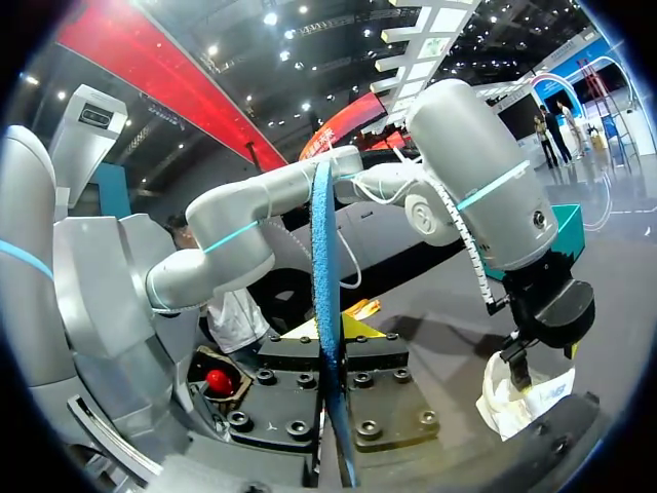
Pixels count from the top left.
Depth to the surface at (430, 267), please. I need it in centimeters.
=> 262.4 centimeters
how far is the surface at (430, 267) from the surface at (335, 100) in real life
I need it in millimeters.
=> 6394 millimeters
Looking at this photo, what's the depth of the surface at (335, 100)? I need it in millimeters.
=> 6365 millimeters
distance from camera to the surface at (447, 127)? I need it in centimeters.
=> 15.5 centimeters
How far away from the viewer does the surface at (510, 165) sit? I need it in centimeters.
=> 13.1 centimeters
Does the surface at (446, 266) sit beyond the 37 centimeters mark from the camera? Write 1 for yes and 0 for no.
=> 1
